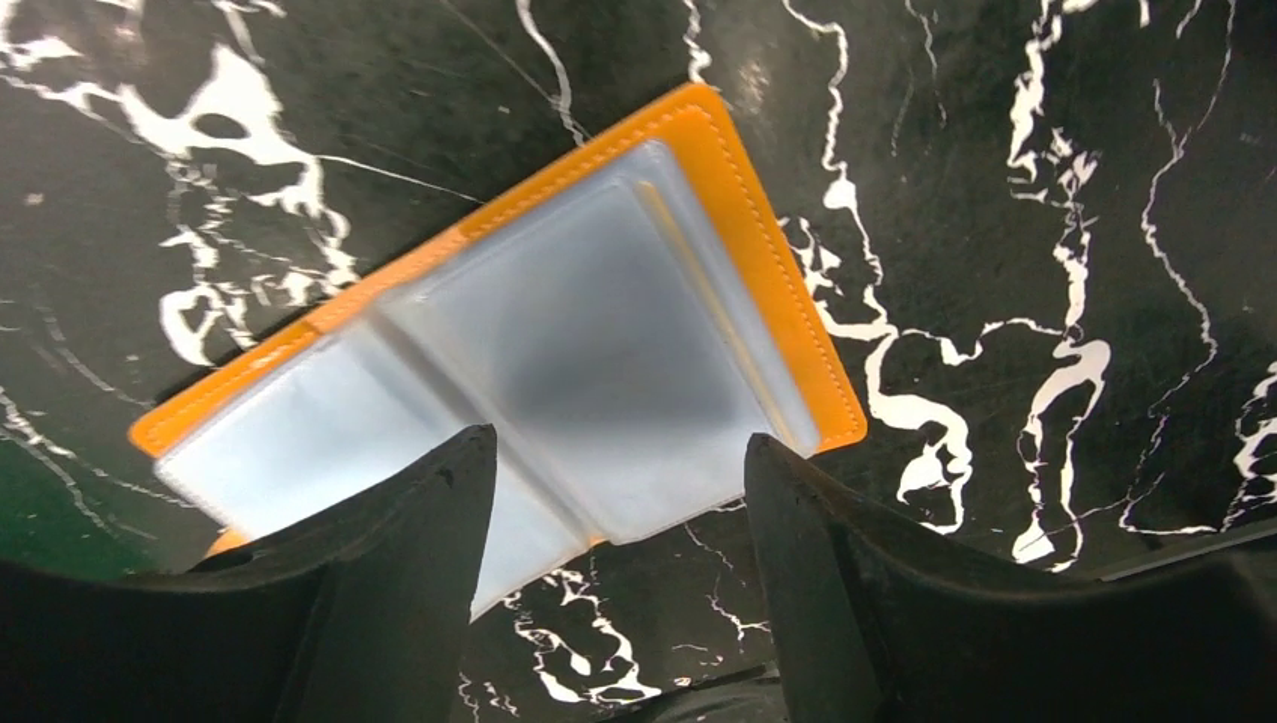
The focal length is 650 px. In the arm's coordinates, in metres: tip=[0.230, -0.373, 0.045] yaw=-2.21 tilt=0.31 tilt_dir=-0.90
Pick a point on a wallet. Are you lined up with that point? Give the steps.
Wallet: pixel (597, 323)
Where the gripper would land: (613, 414)
Gap right in the picture ≈ -0.004 m
Gap up in the picture ≈ 0.026 m
Picture right, in the arm's axes = (cos(yaw), sin(yaw)) = (cos(-2.21), sin(-2.21)) = (-0.597, -0.803)
Picture up, in the arm's axes = (-sin(yaw), cos(yaw)) = (0.803, -0.597)
Move = gap right · picture right + gap up · picture up = -0.004 · (-0.597, -0.803) + 0.026 · (0.803, -0.597) = (0.023, -0.012) m
New position = tip + move = (0.230, -0.373) + (0.023, -0.012) = (0.253, -0.385) m
Length of the move = √(0.023² + (-0.012)²) = 0.026 m
Lined up (within 0.02 m)? 0.026 ≥ 0.02, so no
